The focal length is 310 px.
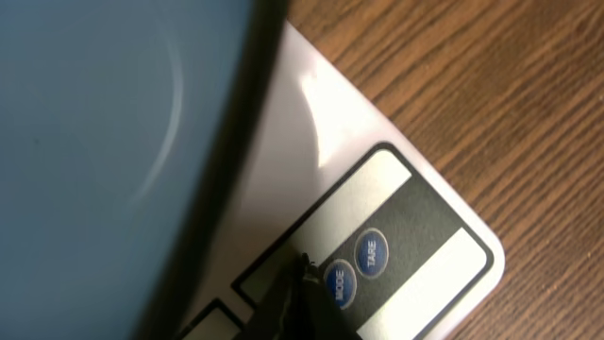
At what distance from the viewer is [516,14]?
0.122 m

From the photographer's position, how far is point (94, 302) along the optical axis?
0.309ft

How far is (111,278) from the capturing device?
0.312ft

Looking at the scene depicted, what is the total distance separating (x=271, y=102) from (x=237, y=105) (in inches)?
0.43

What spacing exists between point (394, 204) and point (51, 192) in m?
0.109

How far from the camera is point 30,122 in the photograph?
9.7 cm

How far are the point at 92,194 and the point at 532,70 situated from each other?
6.52 inches

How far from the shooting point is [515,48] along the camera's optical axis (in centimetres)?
12.0

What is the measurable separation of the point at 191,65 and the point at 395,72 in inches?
3.03

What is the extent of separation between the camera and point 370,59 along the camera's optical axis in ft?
0.403

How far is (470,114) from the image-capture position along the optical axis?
119 mm

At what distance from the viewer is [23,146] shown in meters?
0.097

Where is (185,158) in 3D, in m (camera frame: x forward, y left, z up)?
(0.099, 0.038, 0.004)

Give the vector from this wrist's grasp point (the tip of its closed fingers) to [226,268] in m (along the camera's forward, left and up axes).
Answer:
(0.001, 0.023, 0.003)

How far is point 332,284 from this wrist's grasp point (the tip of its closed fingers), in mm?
11

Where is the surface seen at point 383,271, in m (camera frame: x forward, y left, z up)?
(0.098, -0.026, -0.032)

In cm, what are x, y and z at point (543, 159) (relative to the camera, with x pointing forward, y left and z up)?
(11.6, -9.2, 0.4)

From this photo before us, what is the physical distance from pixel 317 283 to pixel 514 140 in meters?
0.096

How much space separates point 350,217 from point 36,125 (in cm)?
10.5

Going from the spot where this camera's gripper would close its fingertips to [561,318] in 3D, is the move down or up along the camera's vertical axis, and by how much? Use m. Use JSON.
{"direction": "down", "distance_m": 0.020}

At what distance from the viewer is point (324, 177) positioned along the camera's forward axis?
0.098m

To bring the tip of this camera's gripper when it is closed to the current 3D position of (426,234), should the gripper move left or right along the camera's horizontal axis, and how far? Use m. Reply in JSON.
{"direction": "right", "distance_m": 0.041}
